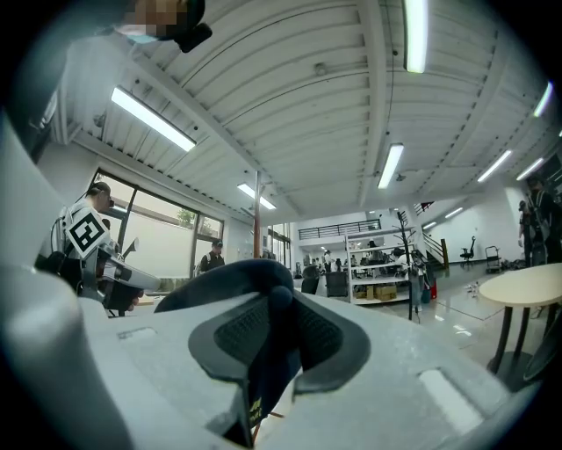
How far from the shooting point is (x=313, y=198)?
11.261 ft

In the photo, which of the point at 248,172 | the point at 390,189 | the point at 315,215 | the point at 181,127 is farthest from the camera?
the point at 315,215

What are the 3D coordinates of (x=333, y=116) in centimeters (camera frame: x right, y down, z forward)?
(64.7, -137.8, 131.3)

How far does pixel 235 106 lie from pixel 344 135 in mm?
1494

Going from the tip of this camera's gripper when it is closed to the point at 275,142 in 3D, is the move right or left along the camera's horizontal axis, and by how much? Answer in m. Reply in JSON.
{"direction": "left", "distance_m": 0.086}

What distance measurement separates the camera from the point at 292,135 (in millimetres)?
1634

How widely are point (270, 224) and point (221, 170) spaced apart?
2.64 m

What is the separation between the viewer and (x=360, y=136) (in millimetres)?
1555

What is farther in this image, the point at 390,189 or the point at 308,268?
the point at 390,189

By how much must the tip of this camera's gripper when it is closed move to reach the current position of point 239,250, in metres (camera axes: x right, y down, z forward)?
(-1.184, 0.612, 3.490)

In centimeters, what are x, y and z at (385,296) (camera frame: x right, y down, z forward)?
(229.8, 156.0, 229.0)

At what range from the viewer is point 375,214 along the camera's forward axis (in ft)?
20.06

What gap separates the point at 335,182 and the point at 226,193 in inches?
100.94

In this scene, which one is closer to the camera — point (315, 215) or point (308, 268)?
point (308, 268)

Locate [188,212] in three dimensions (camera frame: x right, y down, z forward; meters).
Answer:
(-2.425, -0.370, 3.018)

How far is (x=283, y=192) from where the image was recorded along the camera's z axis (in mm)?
3025

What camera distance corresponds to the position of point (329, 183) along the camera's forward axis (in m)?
2.71

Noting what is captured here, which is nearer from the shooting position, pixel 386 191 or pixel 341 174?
pixel 341 174

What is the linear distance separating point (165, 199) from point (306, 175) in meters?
3.20

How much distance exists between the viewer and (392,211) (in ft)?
18.68

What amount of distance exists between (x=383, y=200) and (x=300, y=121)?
11.140ft

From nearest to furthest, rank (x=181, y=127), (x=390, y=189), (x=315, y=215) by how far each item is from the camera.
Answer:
(x=181, y=127)
(x=390, y=189)
(x=315, y=215)

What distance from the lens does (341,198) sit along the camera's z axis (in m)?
3.40

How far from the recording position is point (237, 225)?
4271mm

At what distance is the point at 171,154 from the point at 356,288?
505.4cm

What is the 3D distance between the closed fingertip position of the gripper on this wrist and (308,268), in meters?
1.61

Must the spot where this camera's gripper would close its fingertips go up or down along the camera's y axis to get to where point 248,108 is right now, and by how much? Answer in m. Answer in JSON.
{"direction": "up", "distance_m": 1.431}
